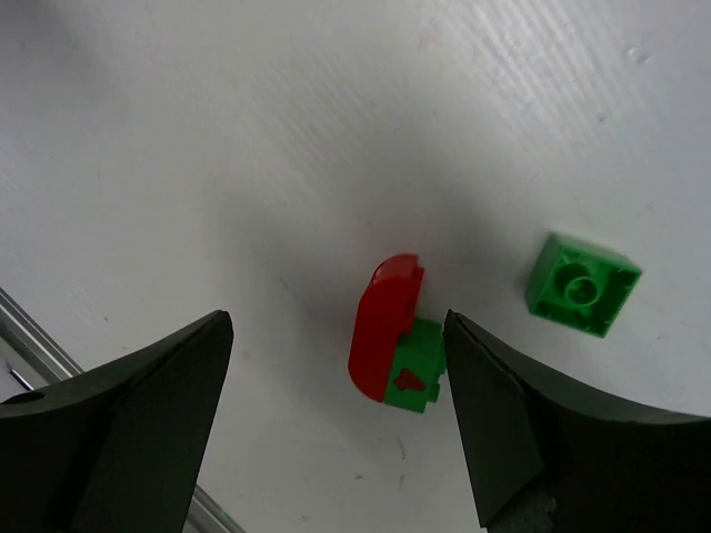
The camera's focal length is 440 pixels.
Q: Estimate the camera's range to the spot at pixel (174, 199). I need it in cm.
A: 22.1 cm
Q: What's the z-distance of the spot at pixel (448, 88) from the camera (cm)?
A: 17.6 cm
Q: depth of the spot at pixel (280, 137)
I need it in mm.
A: 198 mm
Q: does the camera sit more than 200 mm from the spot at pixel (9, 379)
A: Yep
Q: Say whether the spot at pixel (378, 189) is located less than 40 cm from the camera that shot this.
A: Yep
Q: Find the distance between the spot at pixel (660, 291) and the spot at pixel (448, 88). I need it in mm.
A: 126 mm
